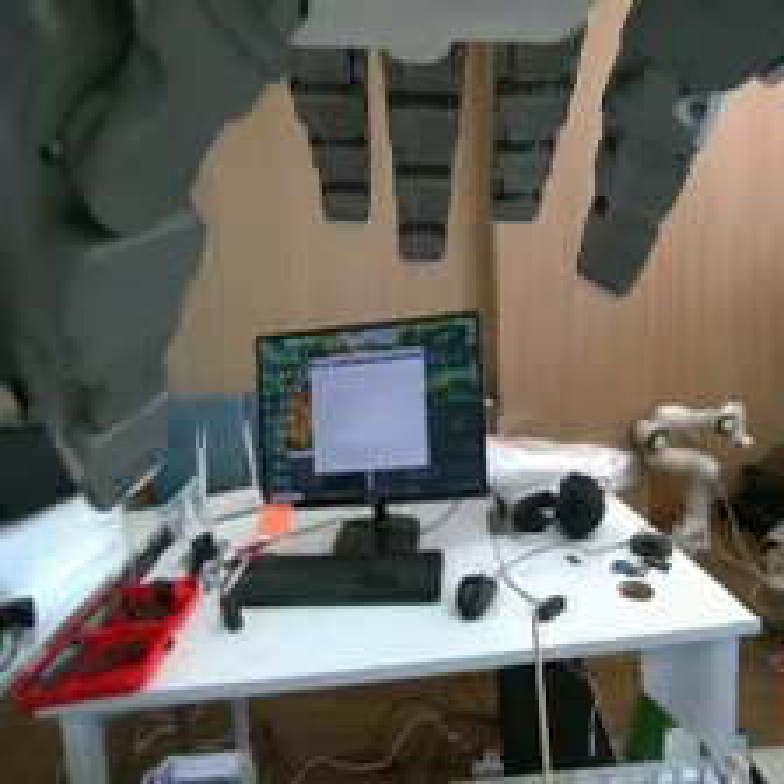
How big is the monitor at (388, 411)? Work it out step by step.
Real size ≈ 54.0 cm
Opposite edges: (262, 417), (482, 408)
Size in the image = sqrt((482 - 262)^2 + (417 - 408)^2) = 220 px
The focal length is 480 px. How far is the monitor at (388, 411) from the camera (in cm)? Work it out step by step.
Depth = focal length * real size / size in the image = 480 * 54.0 / 220 = 117.8 cm
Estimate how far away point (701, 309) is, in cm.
282.0
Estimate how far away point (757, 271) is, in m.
2.81
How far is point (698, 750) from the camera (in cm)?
102.4
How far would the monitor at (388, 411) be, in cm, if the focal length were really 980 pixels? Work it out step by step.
Depth = focal length * real size / size in the image = 980 * 54.0 / 220 = 240.5 cm
